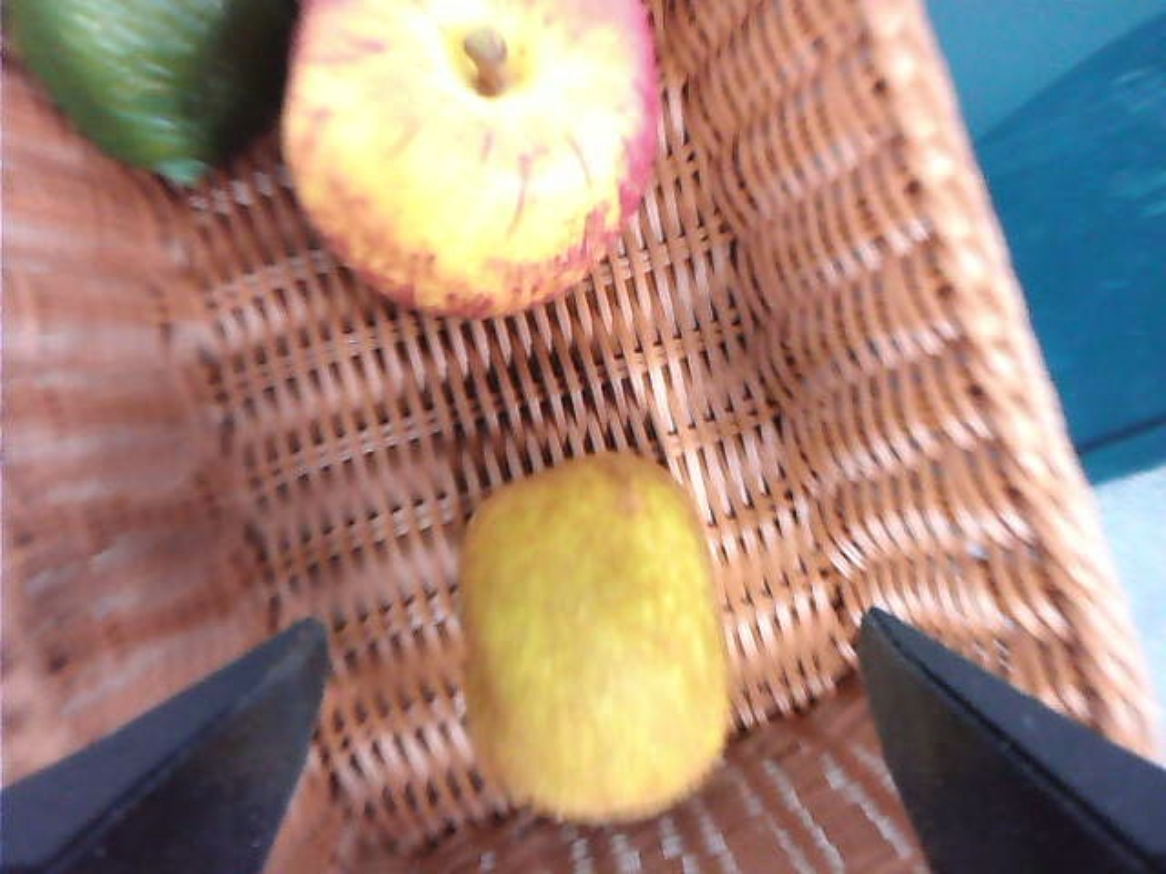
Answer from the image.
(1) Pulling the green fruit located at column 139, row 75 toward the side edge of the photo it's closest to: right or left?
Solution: Left.
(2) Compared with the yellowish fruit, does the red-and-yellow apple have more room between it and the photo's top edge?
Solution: No.
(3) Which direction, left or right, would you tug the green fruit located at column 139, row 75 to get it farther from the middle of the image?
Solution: Left.
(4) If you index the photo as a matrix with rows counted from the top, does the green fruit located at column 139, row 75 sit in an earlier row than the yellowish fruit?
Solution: Yes.
